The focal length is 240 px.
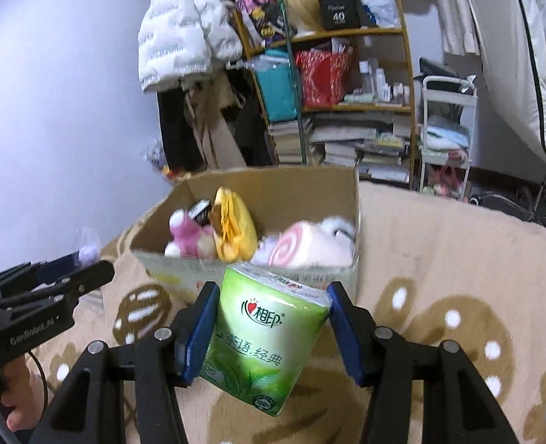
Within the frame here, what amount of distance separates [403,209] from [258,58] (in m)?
0.906

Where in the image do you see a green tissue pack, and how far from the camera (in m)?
(264, 337), 0.093 m

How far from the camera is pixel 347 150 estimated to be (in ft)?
3.373

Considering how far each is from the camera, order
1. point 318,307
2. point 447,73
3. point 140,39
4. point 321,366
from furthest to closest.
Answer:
1. point 140,39
2. point 447,73
3. point 321,366
4. point 318,307

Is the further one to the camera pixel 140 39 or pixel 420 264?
pixel 140 39

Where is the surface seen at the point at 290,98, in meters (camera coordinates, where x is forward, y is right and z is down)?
(0.930, 0.076, -0.526)

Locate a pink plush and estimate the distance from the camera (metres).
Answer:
[186,232], 0.252 metres

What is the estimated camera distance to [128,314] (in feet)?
0.991

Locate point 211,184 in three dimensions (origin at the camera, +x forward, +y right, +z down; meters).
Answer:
(0.332, -0.087, -0.054)

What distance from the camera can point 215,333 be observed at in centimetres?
10.1

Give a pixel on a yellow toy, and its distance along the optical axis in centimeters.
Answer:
(233, 228), 26.7 centimeters

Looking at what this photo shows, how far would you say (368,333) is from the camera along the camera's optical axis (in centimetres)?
7.2

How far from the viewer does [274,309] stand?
93 millimetres

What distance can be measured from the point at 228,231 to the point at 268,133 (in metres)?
0.961

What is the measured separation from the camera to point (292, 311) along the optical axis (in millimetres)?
92

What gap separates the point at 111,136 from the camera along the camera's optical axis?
98.6 centimetres

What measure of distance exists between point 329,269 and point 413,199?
293 millimetres

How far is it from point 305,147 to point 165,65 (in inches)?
26.32

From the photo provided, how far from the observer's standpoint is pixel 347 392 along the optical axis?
0.591ft

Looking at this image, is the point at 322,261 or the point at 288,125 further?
the point at 288,125

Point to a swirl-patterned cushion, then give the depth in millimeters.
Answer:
(305,247), 185 millimeters
